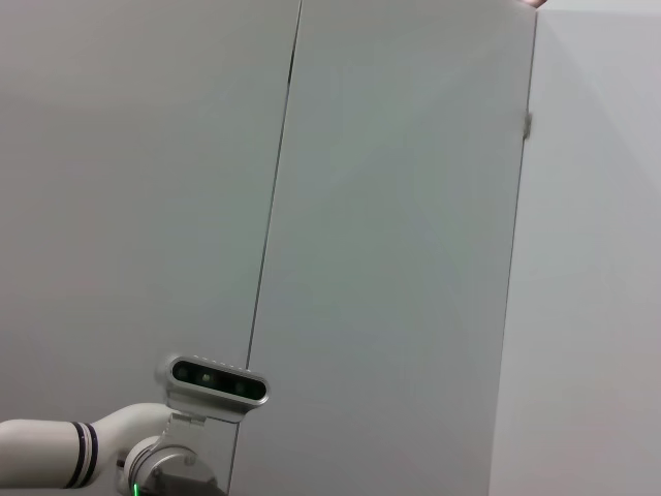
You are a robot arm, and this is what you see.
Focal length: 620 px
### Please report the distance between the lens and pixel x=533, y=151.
About 977 mm from the camera.

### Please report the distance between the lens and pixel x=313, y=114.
About 890 mm from the camera.

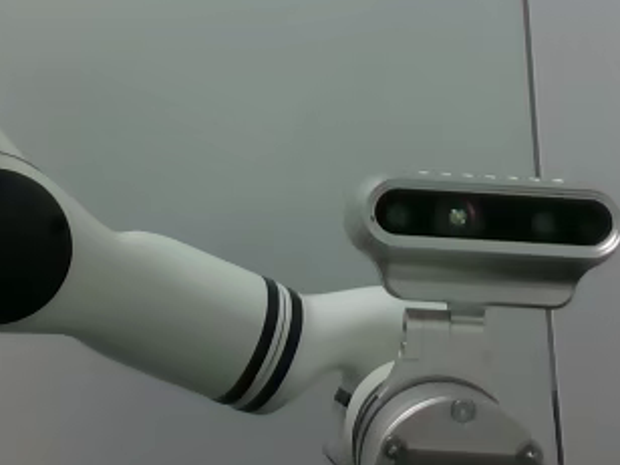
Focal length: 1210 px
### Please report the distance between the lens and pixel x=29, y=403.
About 766 mm from the camera.

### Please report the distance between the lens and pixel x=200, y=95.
About 750 mm from the camera.

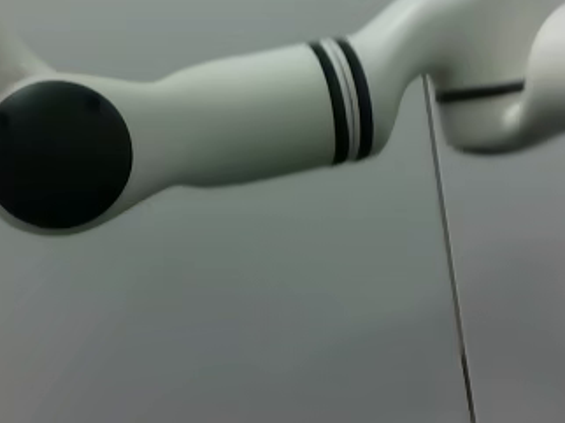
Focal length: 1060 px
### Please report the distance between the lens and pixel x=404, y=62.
About 477 mm from the camera.

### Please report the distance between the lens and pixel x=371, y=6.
About 753 mm from the camera.

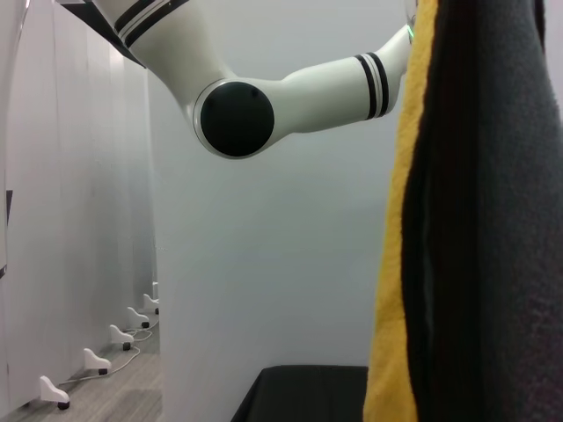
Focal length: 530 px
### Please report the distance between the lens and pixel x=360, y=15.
About 700 mm from the camera.

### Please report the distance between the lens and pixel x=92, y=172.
About 2806 mm from the camera.

